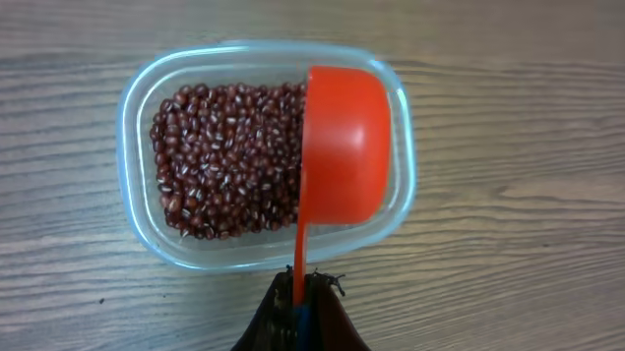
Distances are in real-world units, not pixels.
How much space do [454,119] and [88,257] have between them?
0.303 m

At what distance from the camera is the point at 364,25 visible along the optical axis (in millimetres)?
264

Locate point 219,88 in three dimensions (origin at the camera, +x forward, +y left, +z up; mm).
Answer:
(182, 53, 50)

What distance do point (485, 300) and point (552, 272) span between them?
0.083m

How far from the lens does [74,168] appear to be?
205mm

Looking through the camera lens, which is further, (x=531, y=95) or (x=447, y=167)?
(x=531, y=95)

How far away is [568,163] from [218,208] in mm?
344

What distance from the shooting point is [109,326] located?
209 millimetres

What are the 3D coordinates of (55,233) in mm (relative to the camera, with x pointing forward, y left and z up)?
(201, 164, -37)

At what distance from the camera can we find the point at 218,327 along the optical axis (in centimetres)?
22.8

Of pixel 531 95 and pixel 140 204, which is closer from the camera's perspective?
pixel 140 204

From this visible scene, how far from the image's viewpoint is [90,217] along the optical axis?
0.678 ft

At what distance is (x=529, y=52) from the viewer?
0.312 m

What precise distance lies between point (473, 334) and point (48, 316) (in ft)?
1.081

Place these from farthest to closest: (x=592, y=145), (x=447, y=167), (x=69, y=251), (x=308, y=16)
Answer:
(x=592, y=145) > (x=447, y=167) > (x=308, y=16) > (x=69, y=251)

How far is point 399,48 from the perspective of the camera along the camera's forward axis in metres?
0.272

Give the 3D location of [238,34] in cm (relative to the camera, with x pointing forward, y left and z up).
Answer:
(23.5, 5.5, 10.5)

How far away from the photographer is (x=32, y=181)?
7.81 inches

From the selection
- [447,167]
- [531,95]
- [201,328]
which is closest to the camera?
[201,328]

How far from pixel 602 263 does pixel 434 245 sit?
20.6cm

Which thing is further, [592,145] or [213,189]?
[592,145]

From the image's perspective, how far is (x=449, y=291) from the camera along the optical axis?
0.923 feet

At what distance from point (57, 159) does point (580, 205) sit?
0.457 meters
